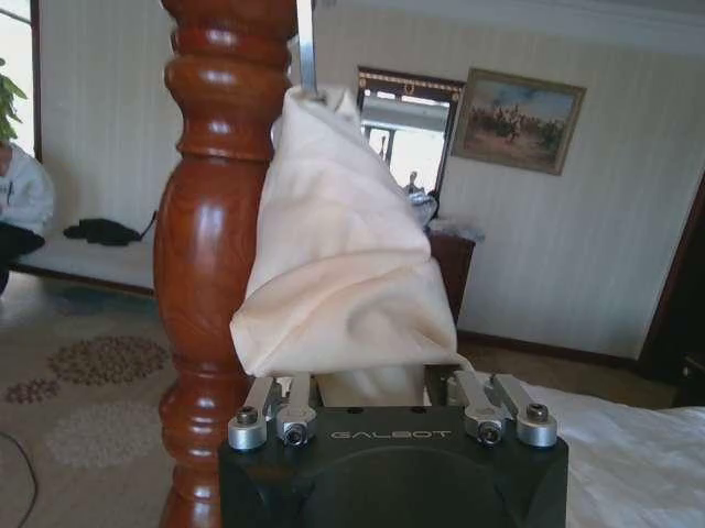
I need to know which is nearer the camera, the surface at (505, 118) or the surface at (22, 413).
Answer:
Between the surface at (505, 118) and the surface at (22, 413), the lens is nearest to the surface at (22, 413).
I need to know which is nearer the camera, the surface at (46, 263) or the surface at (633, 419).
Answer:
Between the surface at (46, 263) and the surface at (633, 419), the lens is nearest to the surface at (633, 419).
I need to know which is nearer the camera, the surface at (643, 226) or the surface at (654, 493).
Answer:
Between the surface at (643, 226) and the surface at (654, 493), the lens is nearest to the surface at (654, 493).
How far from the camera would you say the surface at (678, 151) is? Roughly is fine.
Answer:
The distance between the lens and the surface at (678, 151) is 307 cm.
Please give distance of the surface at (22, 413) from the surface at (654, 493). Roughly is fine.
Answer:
Taking depth into account, the surface at (22, 413) and the surface at (654, 493) are 230 cm apart.
